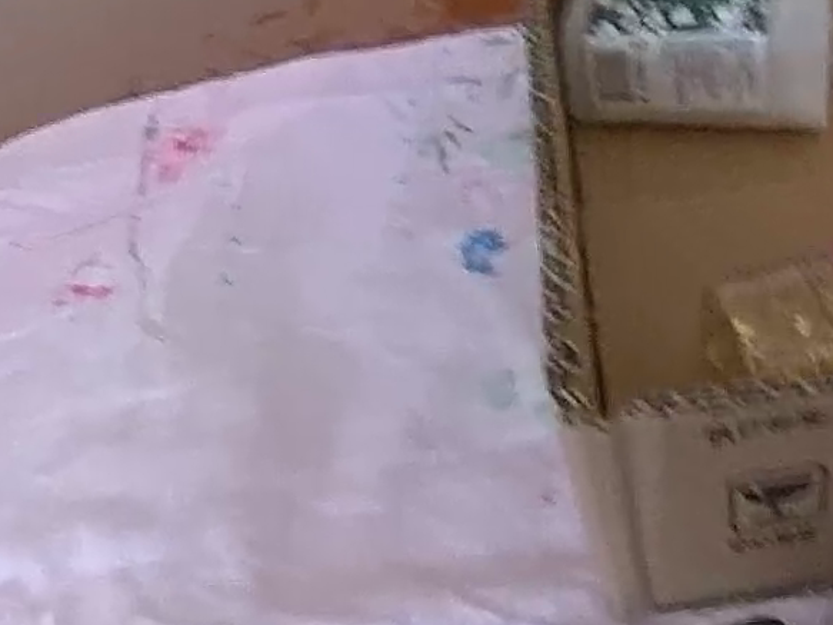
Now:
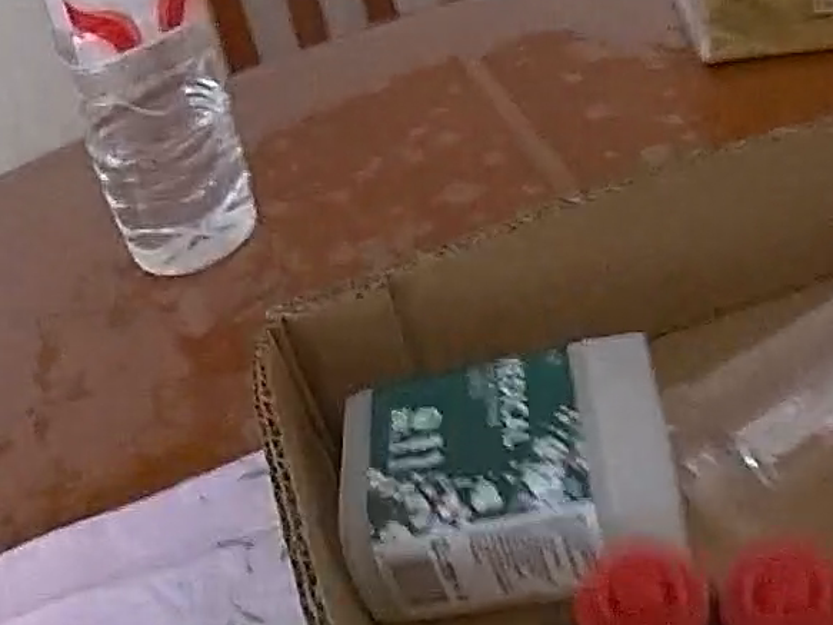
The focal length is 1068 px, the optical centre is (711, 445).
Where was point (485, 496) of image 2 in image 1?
[681, 15]
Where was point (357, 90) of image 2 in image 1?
out of view
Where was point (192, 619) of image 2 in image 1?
[413, 123]
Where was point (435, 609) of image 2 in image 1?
[620, 110]
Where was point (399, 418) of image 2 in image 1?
out of view
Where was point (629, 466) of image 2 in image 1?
[797, 18]
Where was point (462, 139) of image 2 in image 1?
out of view
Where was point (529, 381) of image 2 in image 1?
out of view
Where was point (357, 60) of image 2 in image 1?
out of view
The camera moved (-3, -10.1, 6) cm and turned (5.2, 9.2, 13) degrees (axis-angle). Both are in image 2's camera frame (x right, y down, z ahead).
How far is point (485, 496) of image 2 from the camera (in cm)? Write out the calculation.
In image 1: (681, 15)
Lens distortion: too large to triangulate
Depth by eye ≈ 24.3 cm
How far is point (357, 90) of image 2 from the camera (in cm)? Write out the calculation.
In image 1: out of view, so can't triangulate
Depth by eye ≈ 49.0 cm
